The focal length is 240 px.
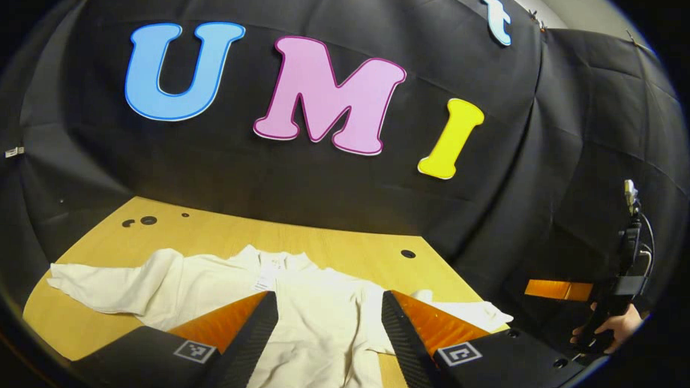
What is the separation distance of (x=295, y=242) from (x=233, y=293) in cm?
30.6

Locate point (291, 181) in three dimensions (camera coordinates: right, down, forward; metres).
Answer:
(-0.159, -0.040, 0.701)

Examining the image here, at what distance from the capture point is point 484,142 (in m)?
0.760

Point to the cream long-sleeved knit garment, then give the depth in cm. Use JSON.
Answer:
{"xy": [318, 332], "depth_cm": 39.0}

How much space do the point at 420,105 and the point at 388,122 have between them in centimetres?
12.1

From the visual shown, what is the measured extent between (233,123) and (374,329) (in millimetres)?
645

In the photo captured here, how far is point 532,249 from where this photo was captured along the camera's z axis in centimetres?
77.2

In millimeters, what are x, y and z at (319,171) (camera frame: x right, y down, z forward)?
(-74, -75, 700)

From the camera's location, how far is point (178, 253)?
451 millimetres

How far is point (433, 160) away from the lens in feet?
2.483

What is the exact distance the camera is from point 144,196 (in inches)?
25.07

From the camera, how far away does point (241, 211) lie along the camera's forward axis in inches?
28.97

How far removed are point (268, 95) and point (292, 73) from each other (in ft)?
0.290

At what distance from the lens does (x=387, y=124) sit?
65.8 cm

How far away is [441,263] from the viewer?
770mm

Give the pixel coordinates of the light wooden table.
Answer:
[100,329]

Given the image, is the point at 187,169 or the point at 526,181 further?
the point at 526,181

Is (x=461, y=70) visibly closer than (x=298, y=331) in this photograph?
No

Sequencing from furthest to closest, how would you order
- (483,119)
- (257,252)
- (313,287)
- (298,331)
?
(483,119) > (257,252) > (313,287) > (298,331)
